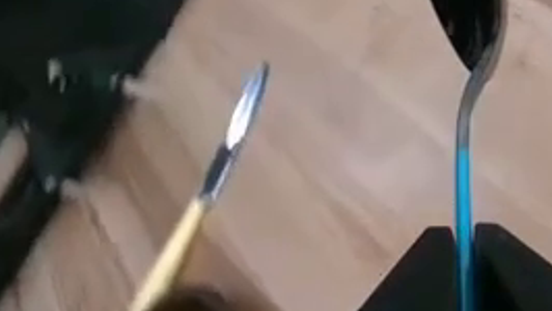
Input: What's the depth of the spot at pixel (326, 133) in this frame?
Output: 41.5 cm
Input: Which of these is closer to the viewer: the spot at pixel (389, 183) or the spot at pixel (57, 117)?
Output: the spot at pixel (389, 183)
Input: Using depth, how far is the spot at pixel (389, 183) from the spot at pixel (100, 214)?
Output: 30.5 cm
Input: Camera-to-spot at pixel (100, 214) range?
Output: 58.9 cm
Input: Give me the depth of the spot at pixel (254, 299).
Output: 41.7 cm
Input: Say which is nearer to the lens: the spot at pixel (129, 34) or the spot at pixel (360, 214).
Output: the spot at pixel (129, 34)
